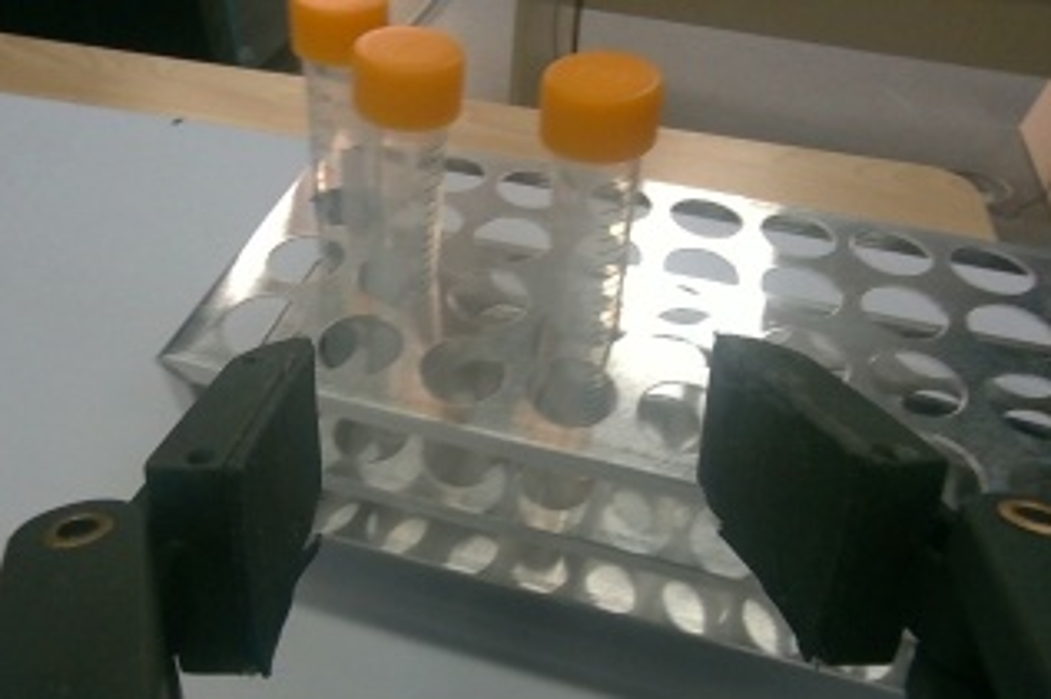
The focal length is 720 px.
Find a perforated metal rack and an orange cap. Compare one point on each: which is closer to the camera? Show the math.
Perforated metal rack: at (512, 485), depth ≈ 15.6 cm
Orange cap: at (598, 91), depth ≈ 11.9 cm
Depths: 11.9 < 15.6
Closer to the camera: orange cap
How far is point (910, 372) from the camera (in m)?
0.15
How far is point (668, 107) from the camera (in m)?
1.79
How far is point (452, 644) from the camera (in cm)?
18.7
